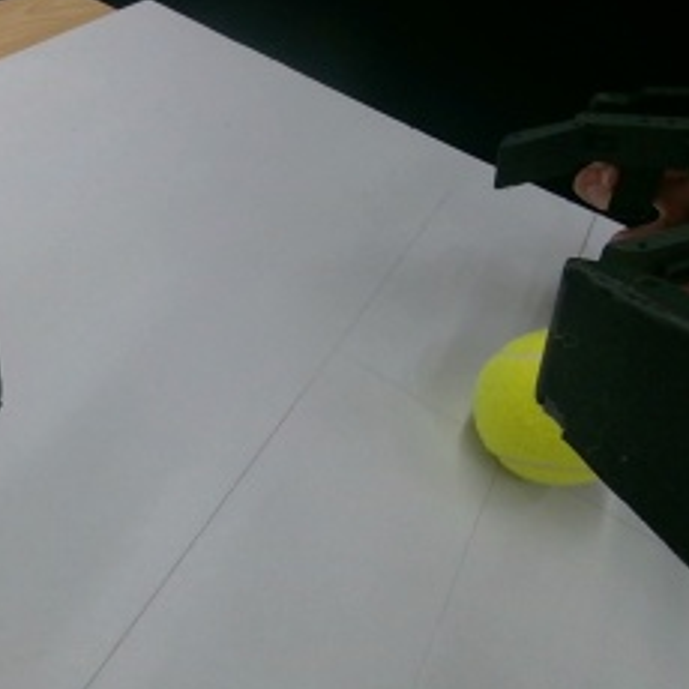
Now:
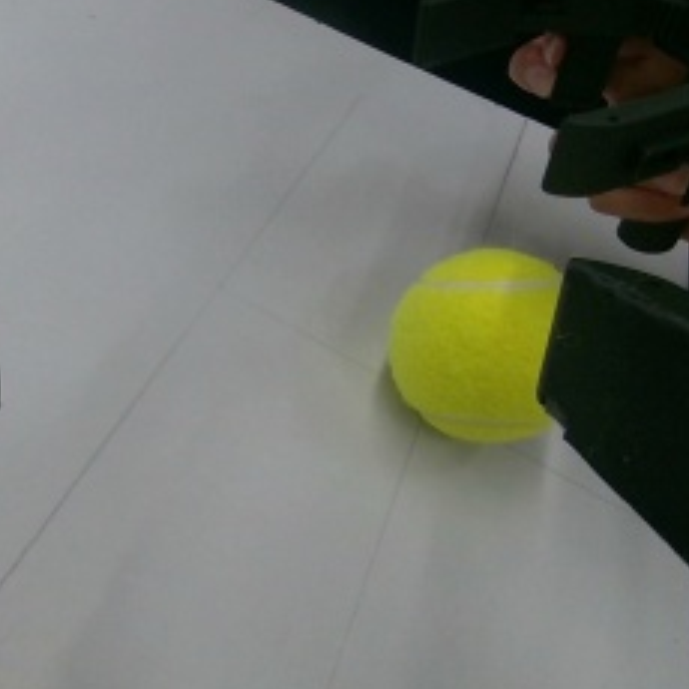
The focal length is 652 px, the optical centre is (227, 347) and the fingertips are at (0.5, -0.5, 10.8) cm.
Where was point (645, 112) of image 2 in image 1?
[668, 240]
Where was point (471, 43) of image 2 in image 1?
[540, 171]
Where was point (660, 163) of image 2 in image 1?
[684, 276]
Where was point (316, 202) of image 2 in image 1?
[411, 282]
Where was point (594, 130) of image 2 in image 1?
[628, 253]
